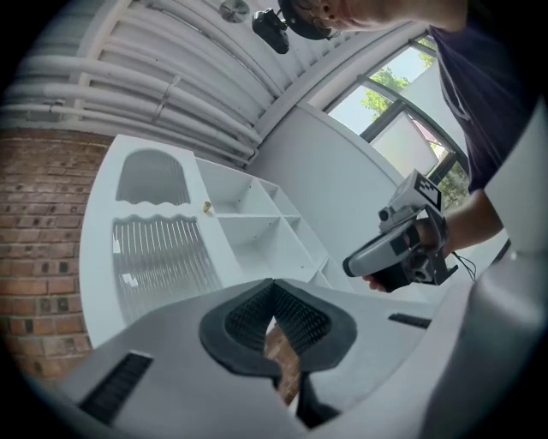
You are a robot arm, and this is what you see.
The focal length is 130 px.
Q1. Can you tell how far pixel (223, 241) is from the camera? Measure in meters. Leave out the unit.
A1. 0.307

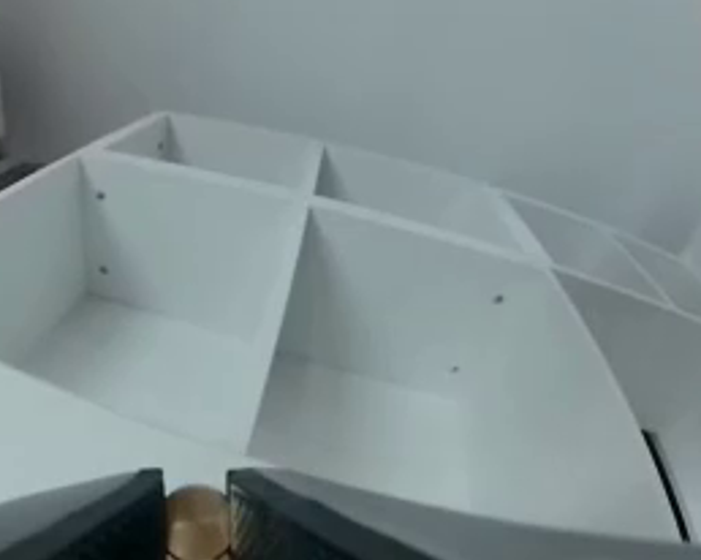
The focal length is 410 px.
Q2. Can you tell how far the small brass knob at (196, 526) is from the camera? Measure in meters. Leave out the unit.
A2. 0.097

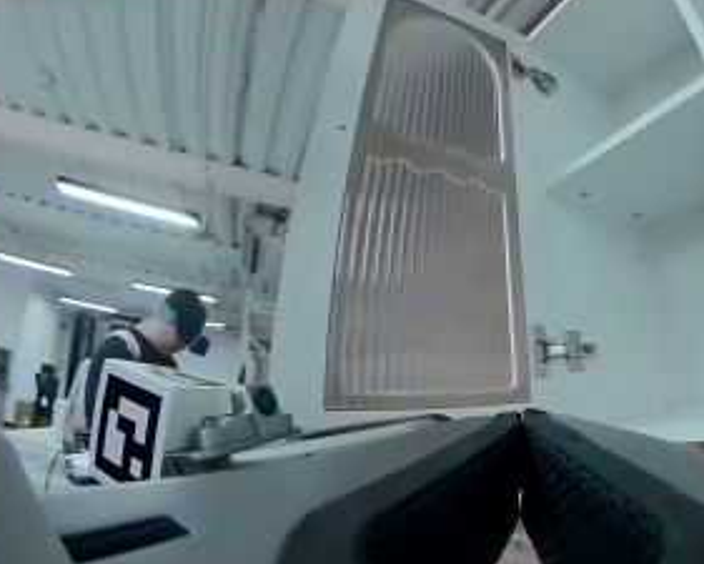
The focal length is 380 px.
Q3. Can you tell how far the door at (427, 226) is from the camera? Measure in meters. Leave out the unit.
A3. 0.401

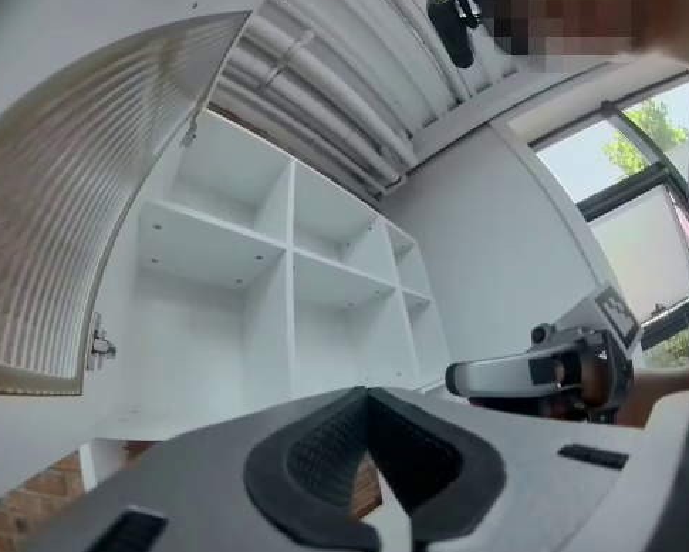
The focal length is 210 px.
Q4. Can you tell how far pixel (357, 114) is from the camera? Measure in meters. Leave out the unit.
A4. 0.990

